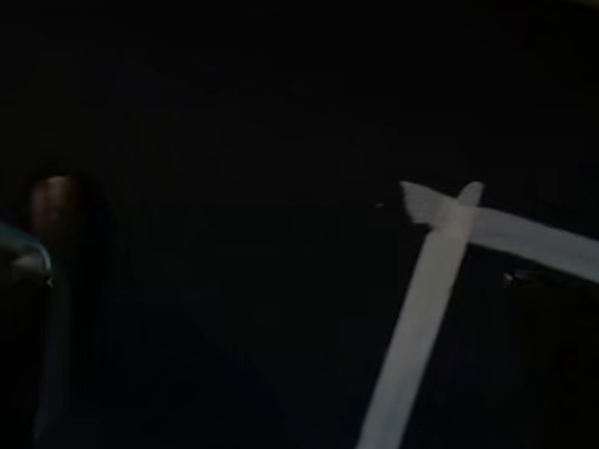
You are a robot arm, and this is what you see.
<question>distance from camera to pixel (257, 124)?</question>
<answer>64.4 cm</answer>
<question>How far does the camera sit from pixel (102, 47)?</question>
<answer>62.3 cm</answer>
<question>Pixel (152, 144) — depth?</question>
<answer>63.5 cm</answer>
